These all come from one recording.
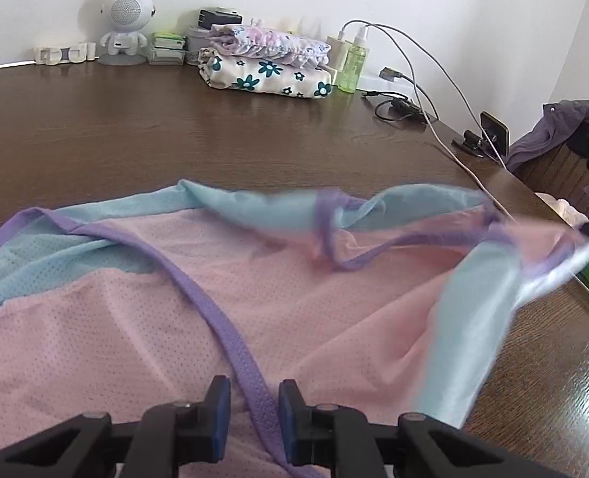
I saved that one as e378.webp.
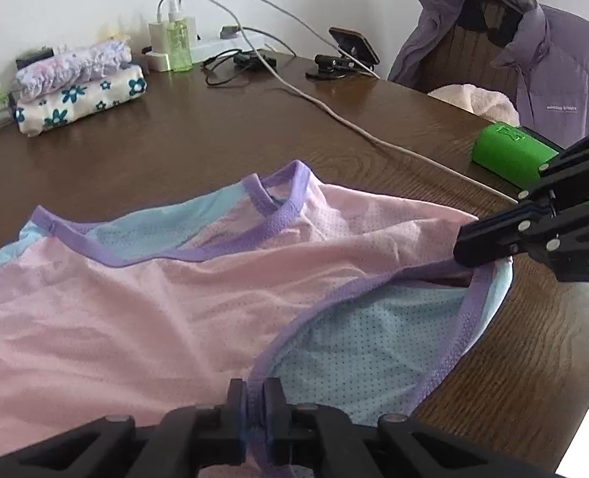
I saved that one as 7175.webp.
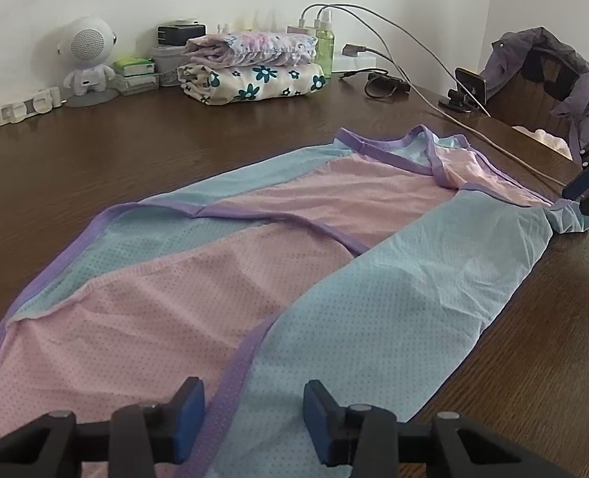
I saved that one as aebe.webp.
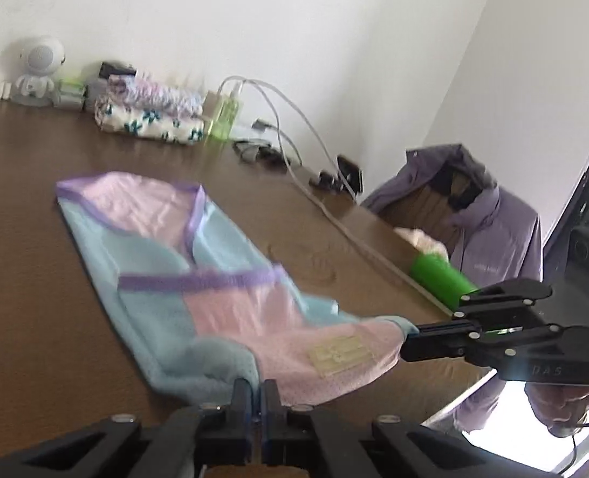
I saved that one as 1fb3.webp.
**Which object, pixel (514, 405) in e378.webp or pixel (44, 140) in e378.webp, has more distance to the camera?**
Pixel (44, 140) in e378.webp

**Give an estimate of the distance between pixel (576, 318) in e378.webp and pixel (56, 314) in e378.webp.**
Around 40.8 cm

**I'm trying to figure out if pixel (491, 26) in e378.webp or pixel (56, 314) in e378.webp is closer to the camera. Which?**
Pixel (56, 314) in e378.webp

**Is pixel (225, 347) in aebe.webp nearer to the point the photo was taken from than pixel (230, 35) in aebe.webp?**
Yes

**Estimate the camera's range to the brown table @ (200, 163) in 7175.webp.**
Around 33.4 cm

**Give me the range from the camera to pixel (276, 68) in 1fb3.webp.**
Around 96.0 cm

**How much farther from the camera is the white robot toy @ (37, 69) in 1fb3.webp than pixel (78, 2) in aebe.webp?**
9.7 cm

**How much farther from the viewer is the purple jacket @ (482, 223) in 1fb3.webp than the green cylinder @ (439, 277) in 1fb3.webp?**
Around 44.8 cm

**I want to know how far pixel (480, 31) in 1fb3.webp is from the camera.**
Around 130.7 cm

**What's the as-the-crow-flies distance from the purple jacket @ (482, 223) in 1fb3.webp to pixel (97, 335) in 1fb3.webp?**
Around 98.4 cm

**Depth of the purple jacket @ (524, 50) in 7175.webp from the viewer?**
Around 65.3 cm

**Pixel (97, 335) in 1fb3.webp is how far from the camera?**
Around 21.1 cm

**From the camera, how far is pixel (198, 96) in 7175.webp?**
Around 48.6 cm

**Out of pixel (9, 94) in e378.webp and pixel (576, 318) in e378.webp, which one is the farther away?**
Pixel (9, 94) in e378.webp

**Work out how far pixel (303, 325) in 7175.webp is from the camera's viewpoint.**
Around 18.0 cm

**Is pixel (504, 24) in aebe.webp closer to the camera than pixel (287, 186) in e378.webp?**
No

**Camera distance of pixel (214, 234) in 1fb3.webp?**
Around 36.7 cm

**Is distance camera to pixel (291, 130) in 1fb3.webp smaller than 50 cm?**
No

